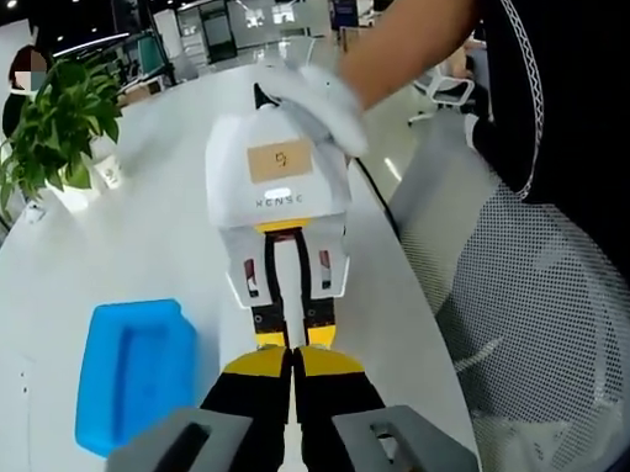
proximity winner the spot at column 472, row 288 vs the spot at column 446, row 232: The spot at column 472, row 288.
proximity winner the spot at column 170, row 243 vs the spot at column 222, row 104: The spot at column 170, row 243.
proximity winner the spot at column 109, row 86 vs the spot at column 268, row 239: The spot at column 268, row 239.
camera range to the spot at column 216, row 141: 11.0 cm.
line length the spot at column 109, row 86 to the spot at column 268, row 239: 55.2 cm.
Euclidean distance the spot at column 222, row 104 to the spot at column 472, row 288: 88.5 cm.
